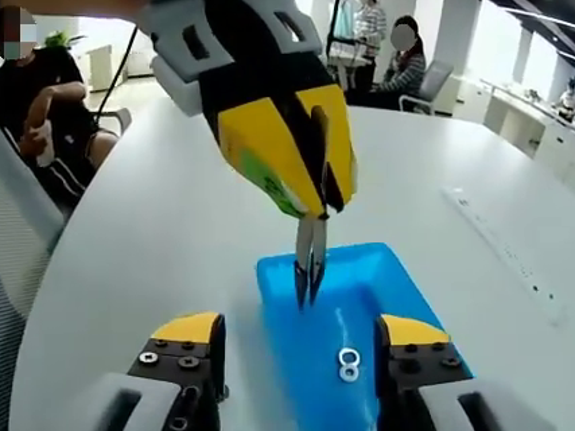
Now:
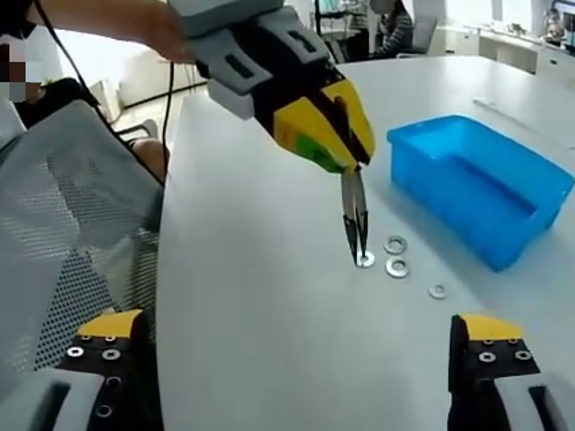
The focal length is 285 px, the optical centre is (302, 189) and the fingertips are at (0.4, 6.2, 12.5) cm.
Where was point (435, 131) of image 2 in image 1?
[348, 261]
